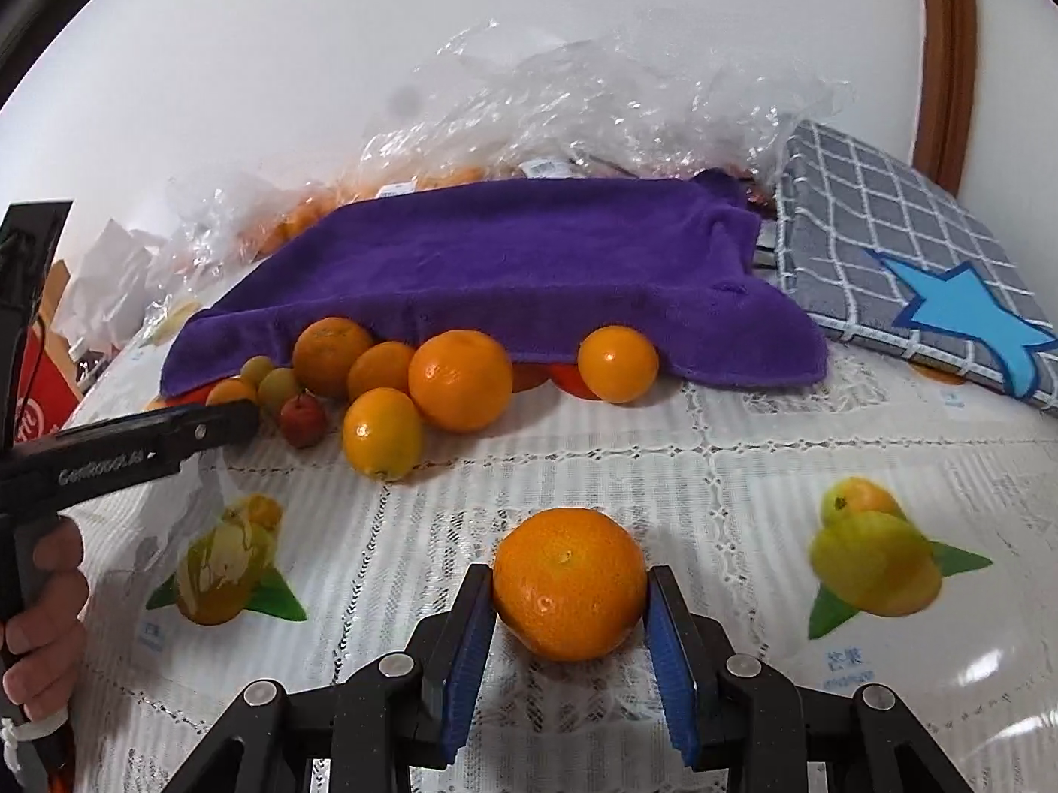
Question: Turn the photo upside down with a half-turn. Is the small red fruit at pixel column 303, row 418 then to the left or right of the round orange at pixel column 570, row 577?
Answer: right

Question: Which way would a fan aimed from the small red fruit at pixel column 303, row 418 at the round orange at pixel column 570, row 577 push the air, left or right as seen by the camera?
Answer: right

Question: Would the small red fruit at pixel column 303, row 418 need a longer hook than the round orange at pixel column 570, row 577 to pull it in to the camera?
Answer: yes

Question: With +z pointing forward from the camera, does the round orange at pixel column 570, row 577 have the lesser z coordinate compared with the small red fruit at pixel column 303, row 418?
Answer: yes

